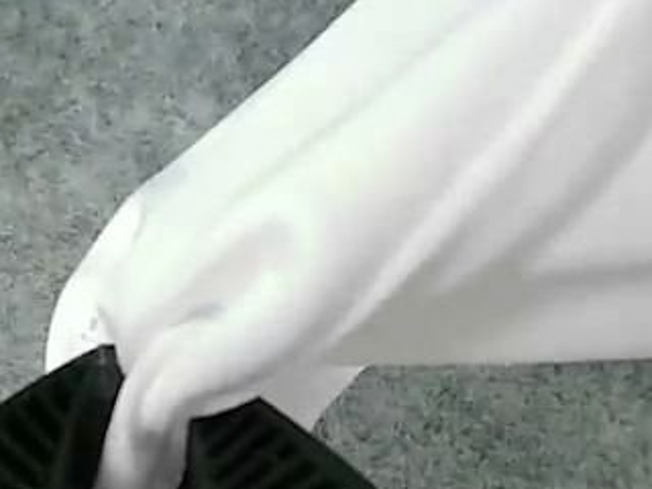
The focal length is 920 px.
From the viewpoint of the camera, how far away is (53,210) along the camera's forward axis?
0.611 feet

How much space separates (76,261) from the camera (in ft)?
0.62

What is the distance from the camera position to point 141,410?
120 mm

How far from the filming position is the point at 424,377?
18.3cm

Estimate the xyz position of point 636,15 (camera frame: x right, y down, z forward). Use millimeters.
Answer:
(41, -31, 133)

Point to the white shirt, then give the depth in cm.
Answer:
(524, 123), 13.2 cm

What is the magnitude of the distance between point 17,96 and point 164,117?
0.03m

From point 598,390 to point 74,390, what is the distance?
10.2 centimetres

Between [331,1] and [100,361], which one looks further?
[331,1]

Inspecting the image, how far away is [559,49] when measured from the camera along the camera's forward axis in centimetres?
13.2

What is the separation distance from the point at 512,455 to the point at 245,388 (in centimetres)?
7.5

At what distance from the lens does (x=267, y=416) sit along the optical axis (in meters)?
0.12

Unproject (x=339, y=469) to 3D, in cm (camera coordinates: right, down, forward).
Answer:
(0.1, 2.5, 10.7)

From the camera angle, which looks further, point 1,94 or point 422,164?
point 1,94

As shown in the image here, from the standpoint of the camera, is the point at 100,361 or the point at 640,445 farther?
the point at 640,445

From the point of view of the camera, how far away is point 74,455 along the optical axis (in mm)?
106

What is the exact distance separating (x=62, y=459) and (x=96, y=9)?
0.10 meters

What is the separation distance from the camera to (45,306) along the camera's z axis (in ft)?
0.62
